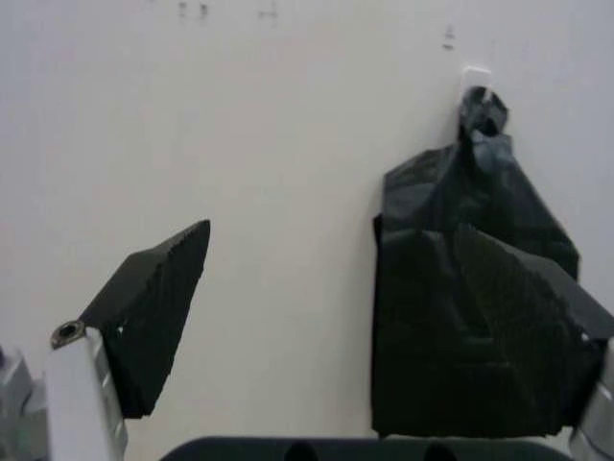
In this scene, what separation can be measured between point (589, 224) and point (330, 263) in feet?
1.49

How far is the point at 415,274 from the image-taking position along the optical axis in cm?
48.4

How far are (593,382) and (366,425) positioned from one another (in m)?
0.53

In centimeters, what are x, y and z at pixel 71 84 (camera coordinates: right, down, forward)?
(-33.8, -16.1, 44.3)

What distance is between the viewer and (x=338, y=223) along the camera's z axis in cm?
50.0

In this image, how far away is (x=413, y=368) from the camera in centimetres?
50.4

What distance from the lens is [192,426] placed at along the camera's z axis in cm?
51.4

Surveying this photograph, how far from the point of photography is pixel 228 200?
0.48m

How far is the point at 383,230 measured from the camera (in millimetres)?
472

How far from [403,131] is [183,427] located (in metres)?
0.51

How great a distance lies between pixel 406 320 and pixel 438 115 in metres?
0.25

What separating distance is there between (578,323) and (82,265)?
56.8 centimetres

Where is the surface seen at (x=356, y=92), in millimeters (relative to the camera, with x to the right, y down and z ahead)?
(78, -163, 482)

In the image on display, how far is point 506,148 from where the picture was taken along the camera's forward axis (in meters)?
0.45

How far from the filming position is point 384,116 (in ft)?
1.60

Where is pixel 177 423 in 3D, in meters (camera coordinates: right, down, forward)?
(-0.213, 0.234, 0.511)

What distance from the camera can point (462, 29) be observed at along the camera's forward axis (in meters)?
0.49

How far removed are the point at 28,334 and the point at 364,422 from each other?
0.55 m
